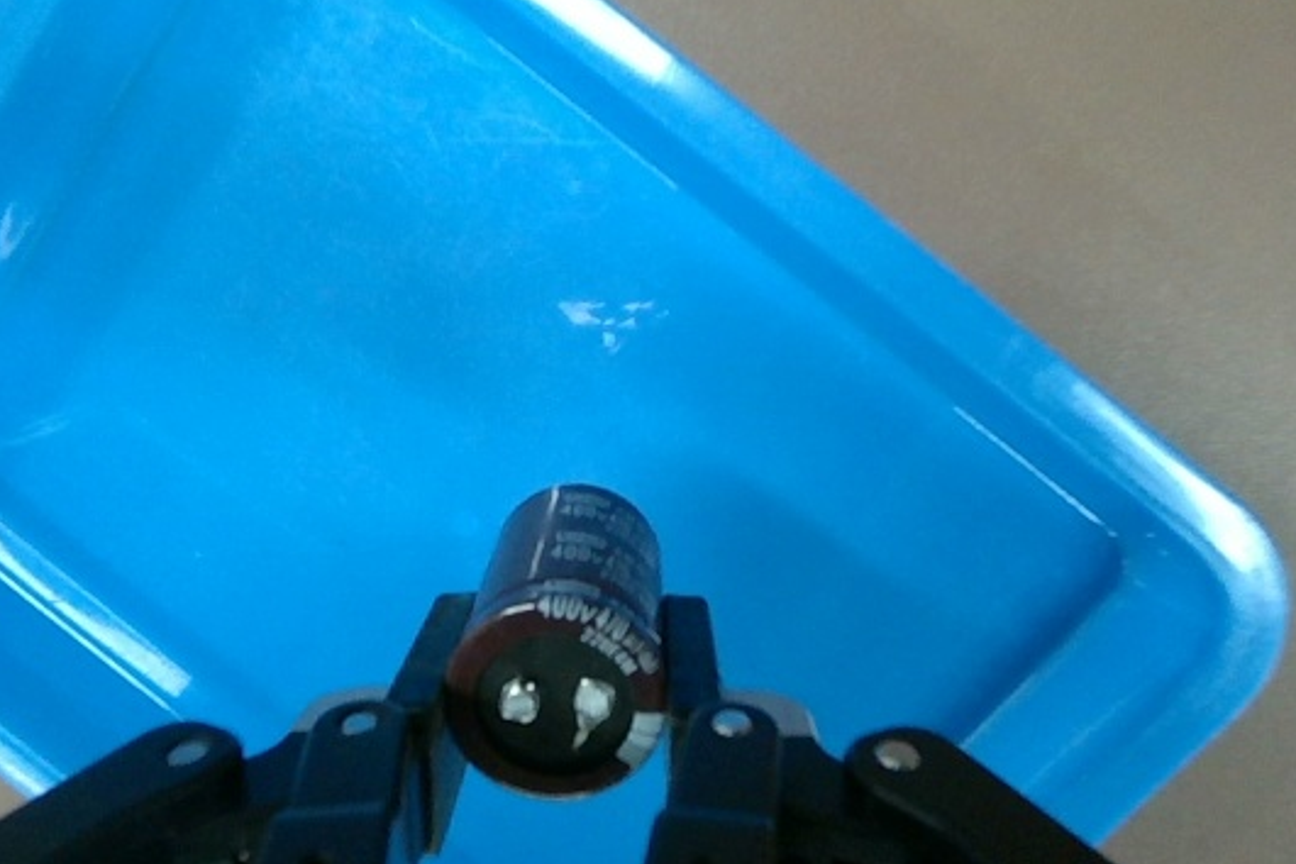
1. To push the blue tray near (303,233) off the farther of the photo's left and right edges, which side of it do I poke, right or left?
left
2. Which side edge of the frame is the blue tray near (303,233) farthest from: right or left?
right
